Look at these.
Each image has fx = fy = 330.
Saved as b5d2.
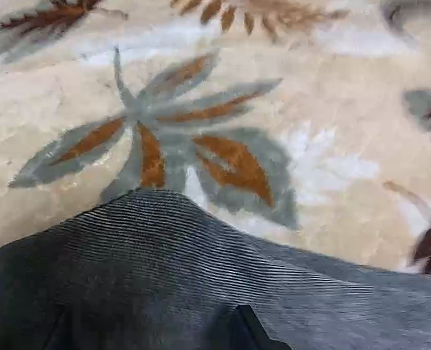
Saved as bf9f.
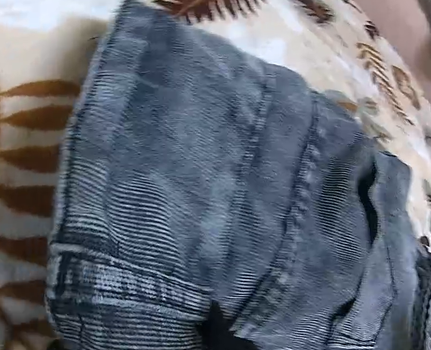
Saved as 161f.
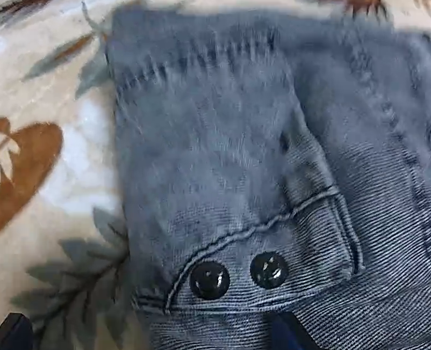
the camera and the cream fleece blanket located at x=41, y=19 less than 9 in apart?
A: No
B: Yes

A: No

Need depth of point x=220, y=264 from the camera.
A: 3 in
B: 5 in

B: 5 in

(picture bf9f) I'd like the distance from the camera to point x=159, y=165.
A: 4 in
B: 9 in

A: 4 in

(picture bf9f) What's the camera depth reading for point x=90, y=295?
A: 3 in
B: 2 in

A: 3 in

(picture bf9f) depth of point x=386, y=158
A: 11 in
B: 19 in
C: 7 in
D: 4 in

A: 11 in

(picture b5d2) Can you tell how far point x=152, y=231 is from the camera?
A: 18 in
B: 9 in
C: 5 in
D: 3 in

C: 5 in

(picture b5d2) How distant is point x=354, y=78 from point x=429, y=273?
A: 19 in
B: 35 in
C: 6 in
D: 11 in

C: 6 in

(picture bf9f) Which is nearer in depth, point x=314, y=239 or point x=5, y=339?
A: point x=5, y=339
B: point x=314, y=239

A: point x=5, y=339

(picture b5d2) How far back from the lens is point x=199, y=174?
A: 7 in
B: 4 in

A: 7 in

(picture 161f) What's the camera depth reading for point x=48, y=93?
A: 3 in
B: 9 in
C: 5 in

B: 9 in

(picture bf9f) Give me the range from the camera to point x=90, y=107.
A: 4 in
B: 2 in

A: 4 in

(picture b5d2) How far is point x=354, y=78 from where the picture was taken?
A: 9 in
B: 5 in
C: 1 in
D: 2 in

A: 9 in

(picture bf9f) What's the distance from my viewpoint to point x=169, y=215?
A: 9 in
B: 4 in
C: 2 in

B: 4 in

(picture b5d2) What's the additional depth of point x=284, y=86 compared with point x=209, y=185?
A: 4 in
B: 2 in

B: 2 in

